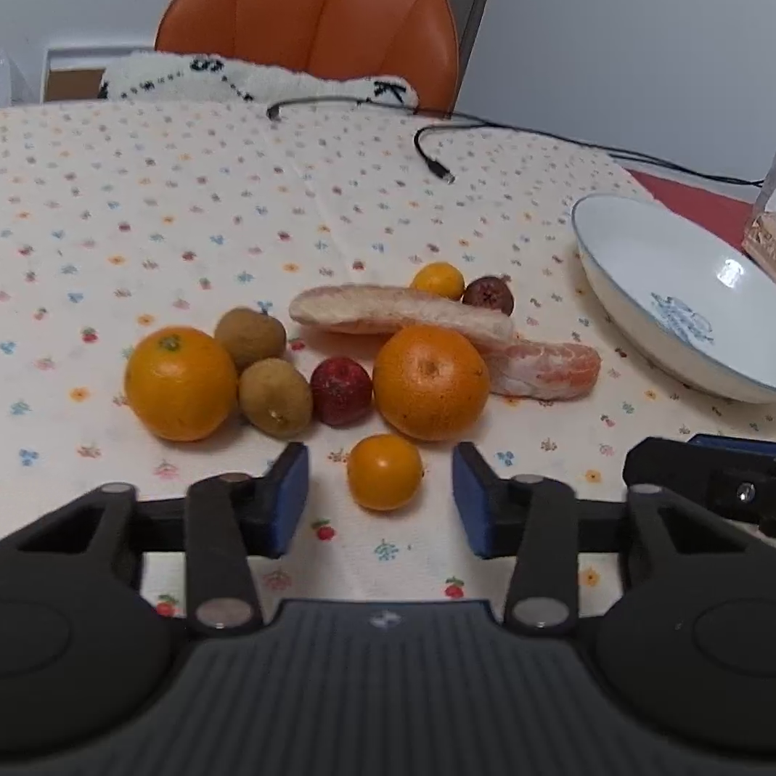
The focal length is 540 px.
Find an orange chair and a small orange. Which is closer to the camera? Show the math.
Orange chair: pixel (310, 24), depth ≈ 78.8 cm
Small orange: pixel (384, 470), depth ≈ 16.8 cm
Comparison: 16.8 < 78.8
Closer: small orange
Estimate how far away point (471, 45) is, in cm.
169.0
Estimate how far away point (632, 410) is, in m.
0.25
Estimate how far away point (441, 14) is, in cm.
74.6
